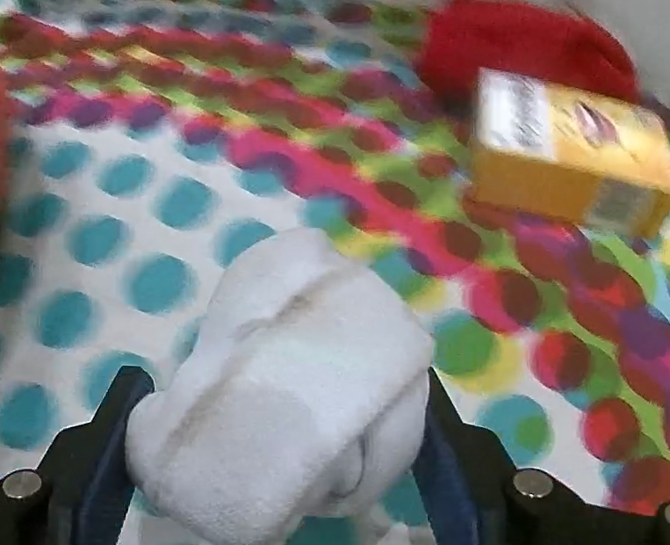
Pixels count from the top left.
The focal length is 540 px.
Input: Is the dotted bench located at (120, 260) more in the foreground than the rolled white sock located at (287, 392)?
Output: no
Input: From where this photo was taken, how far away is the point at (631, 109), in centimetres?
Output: 20 centimetres
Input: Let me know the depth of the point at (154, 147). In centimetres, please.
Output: 22 centimetres
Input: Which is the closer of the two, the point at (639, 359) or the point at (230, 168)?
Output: the point at (639, 359)
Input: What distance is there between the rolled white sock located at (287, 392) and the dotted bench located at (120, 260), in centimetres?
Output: 13 centimetres
